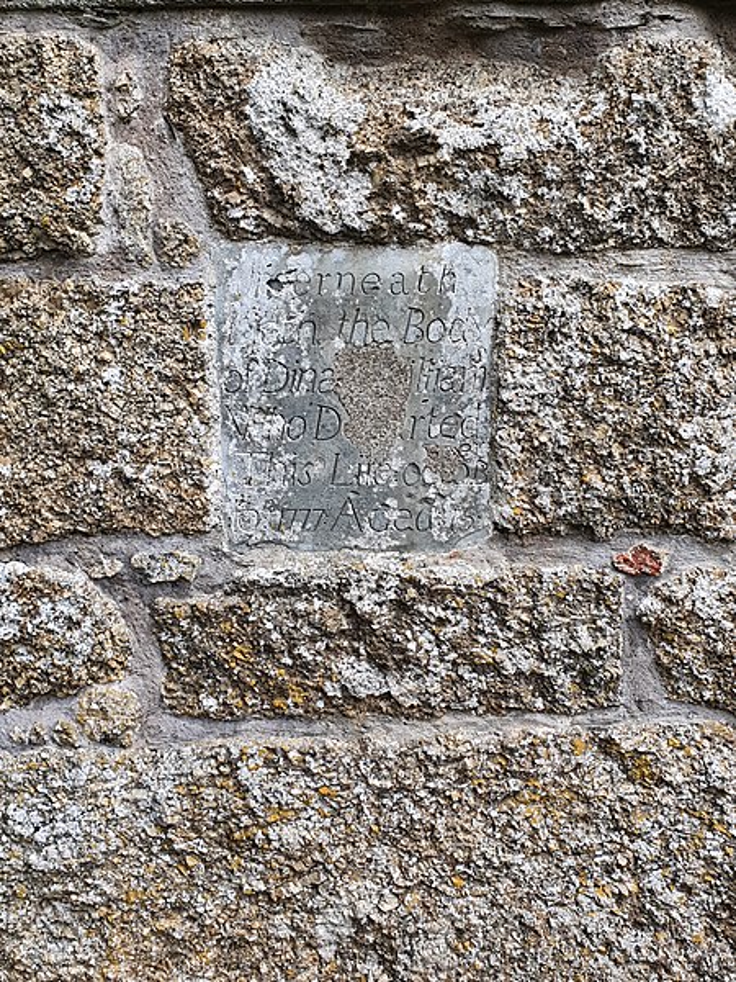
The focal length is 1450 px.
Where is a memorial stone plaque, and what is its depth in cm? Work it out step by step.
Pixel: (357, 395)
Opposite edges: (344, 545), (370, 251)
Size in the image = sqrt((370 - 344)^2 + (545 - 251)^2) = 295 px
Actual size ≈ 30.4 cm
Depth = focal length * actual size / size in the image = 1450 * 30.4 / 295 = 149.4 cm
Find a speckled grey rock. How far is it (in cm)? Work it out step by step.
Pixel: (394, 640)
Opposite edges: (162, 650), (617, 634)
Size in the image = sqrt((617 - 162)^2 + (650 - 634)^2) = 455 px
Actual size ≈ 47.2 cm
Depth = focal length * actual size / size in the image = 1450 * 47.2 / 455 = 150.4 cm
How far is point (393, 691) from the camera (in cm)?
150.4
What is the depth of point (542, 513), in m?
1.492
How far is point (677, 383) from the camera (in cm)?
147.3
